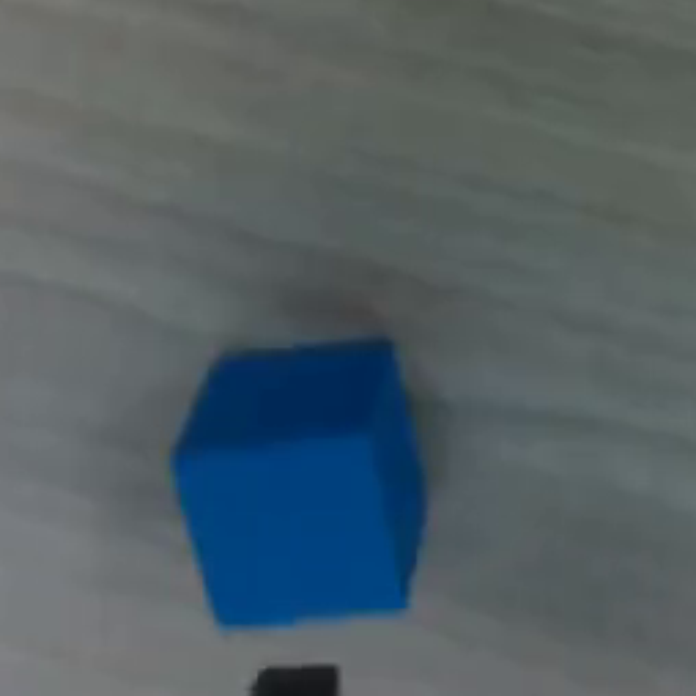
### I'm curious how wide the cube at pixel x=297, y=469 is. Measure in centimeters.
3.3 cm

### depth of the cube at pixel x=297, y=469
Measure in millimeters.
204 mm

